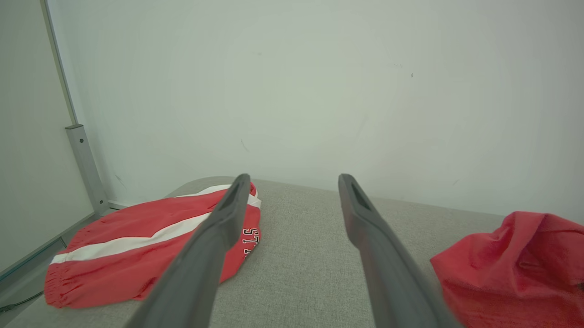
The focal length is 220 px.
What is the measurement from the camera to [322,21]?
18.32 inches

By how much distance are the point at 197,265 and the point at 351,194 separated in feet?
0.195

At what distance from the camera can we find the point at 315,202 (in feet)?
1.285

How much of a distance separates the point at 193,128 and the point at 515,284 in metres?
0.652

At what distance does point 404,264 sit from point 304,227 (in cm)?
26.8

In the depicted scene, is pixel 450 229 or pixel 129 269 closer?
pixel 129 269

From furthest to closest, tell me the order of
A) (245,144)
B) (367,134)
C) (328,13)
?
(245,144), (367,134), (328,13)

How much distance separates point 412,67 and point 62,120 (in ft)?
2.955

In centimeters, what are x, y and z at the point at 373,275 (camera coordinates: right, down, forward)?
(2.5, 3.6, 6.6)

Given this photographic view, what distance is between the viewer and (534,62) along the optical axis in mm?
425

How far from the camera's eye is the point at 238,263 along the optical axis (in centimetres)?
23.6

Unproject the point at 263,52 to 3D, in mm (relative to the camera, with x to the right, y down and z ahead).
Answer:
(-62, -241, 507)

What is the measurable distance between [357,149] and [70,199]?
0.840 metres

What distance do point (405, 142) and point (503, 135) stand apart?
21.3cm

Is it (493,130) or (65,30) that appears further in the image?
(65,30)

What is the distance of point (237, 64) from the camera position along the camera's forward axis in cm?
52.5

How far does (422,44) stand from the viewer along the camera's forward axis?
1.477ft

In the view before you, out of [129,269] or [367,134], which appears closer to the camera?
[129,269]

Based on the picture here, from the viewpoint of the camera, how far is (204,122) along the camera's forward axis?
0.592 m

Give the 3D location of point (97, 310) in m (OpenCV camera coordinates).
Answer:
(-0.188, 0.149, 0.205)

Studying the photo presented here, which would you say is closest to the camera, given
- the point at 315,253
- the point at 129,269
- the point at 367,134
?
the point at 129,269

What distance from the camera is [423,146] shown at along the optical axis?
20.54 inches

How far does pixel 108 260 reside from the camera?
228 millimetres
